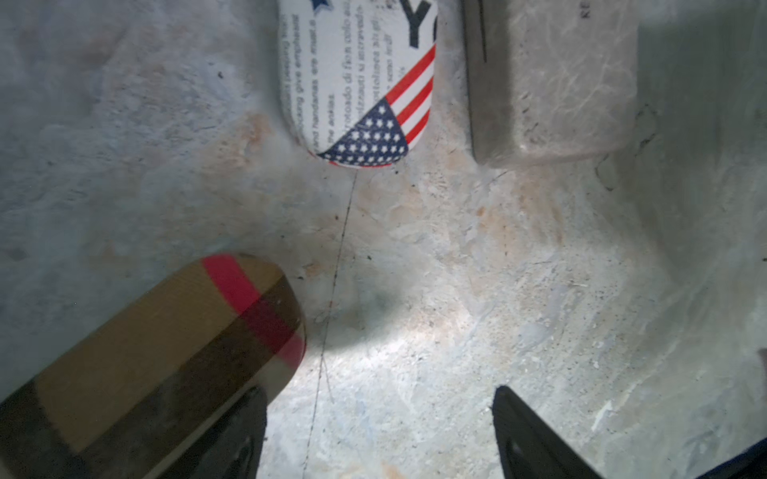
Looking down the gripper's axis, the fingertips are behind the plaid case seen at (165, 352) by 0.007 m.
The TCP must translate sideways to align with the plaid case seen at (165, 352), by 0.076 m to the left.
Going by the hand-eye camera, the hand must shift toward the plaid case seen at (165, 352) up.
